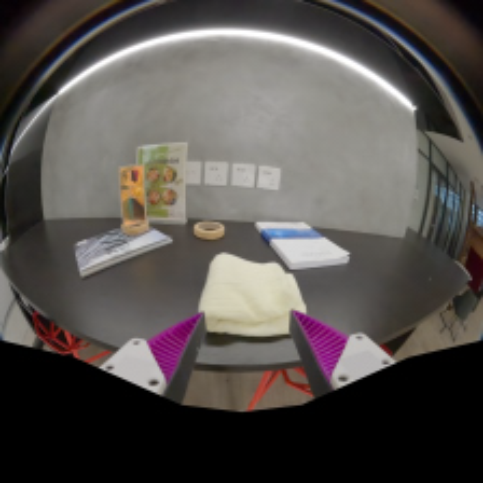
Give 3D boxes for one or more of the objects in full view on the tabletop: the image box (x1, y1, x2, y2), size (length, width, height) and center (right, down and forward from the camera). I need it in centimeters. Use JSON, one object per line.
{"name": "cream folded towel", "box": [198, 252, 306, 336], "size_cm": [18.2, 16.0, 5.6], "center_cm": [2.6, 9.4, 33.2]}

